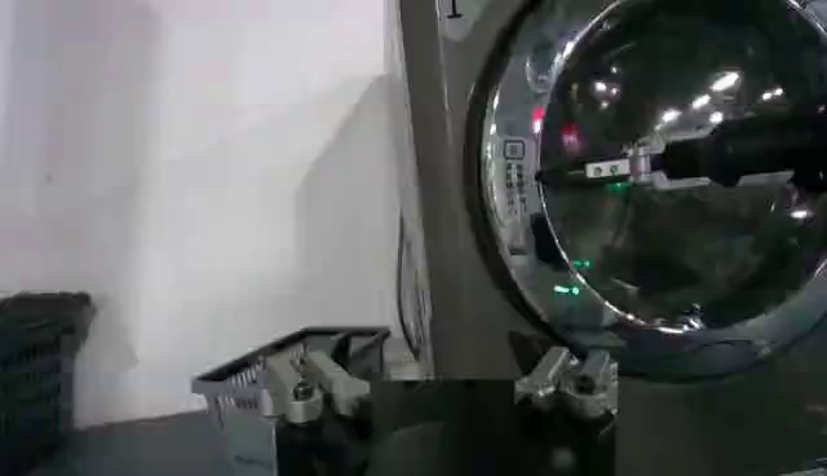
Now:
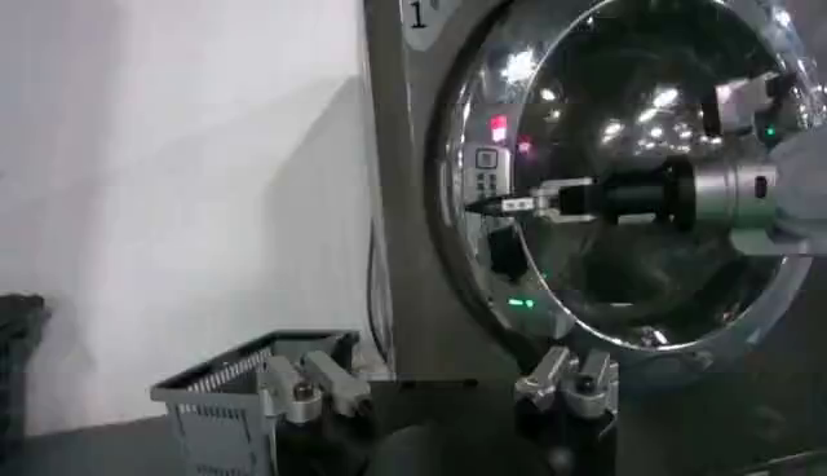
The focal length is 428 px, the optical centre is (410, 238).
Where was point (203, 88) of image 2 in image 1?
[236, 90]
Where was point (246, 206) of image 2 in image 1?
[278, 205]
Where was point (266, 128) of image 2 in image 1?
[298, 128]
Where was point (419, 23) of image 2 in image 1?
[454, 13]
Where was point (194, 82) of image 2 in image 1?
[228, 84]
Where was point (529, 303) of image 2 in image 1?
[575, 290]
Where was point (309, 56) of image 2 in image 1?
[338, 55]
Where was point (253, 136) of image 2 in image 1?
[285, 136]
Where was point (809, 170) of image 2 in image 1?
out of view
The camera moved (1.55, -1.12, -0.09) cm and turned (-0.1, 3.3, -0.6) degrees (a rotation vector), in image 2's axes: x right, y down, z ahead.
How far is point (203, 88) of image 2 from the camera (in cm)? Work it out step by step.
Match in image 1: (236, 90)
Lens distortion: small
Corrected for the turn = (236, 90) rotated by (0.1, -3.3, 0.6) degrees = (208, 83)
Parallax in x = 208 - 203 = 5 px, too small to triangulate
Depth by eye: about 114.4 cm
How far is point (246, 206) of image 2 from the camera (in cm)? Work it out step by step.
Match in image 1: (278, 205)
Lens distortion: small
Corrected for the turn = (278, 205) rotated by (0.1, -3.3, 0.6) degrees = (251, 202)
Parallax in x = 251 - 246 = 5 px, too small to triangulate
Depth by eye: about 115.6 cm
